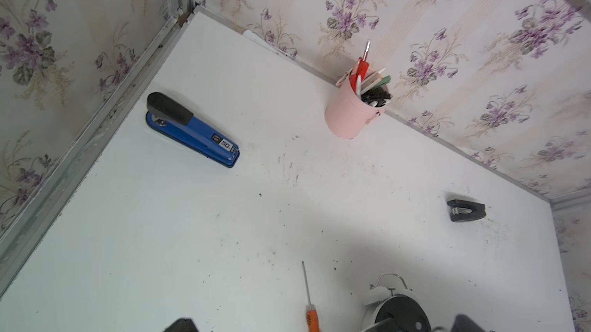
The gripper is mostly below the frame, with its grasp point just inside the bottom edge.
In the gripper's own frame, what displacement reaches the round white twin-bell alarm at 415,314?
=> 15.8 cm right / 30.6 cm down / 24.0 cm forward
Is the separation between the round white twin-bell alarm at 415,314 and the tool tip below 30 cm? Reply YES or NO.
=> NO
